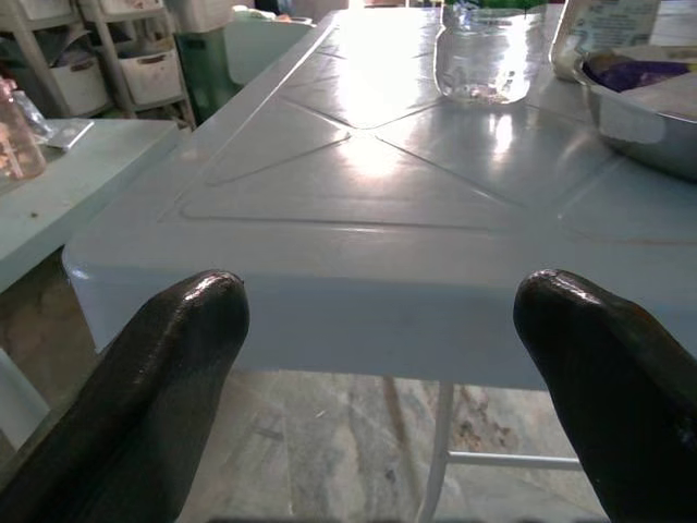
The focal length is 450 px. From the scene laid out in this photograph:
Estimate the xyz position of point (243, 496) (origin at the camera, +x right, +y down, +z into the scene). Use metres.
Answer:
(-0.206, 0.439, 0.830)

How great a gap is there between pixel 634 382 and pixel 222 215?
14.3 centimetres

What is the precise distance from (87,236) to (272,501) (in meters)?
0.804

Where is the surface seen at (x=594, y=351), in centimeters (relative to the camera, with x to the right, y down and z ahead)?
(4.1, 1.5, 7.5)

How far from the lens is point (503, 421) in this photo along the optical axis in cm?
92.7

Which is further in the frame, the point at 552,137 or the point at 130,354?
the point at 552,137

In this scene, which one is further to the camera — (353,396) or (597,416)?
(353,396)

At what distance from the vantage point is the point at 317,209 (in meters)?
0.172

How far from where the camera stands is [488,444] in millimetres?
887

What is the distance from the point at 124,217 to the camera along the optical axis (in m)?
0.168

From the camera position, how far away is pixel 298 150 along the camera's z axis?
0.734ft

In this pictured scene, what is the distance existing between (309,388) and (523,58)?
2.885 feet

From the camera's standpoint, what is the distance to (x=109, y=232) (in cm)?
15.8

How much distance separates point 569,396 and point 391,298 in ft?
0.190

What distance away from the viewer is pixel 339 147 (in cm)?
22.7

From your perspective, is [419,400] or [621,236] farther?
[419,400]

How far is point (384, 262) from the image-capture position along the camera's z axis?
0.467 feet

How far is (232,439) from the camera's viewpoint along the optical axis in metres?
0.921

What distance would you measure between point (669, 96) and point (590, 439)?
0.596 ft

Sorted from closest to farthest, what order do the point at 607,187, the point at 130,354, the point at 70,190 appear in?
the point at 130,354, the point at 607,187, the point at 70,190

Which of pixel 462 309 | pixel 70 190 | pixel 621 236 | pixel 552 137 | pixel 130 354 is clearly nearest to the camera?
pixel 130 354

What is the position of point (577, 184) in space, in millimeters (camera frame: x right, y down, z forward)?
(96, -34, 188)

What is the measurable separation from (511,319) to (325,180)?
0.103 metres
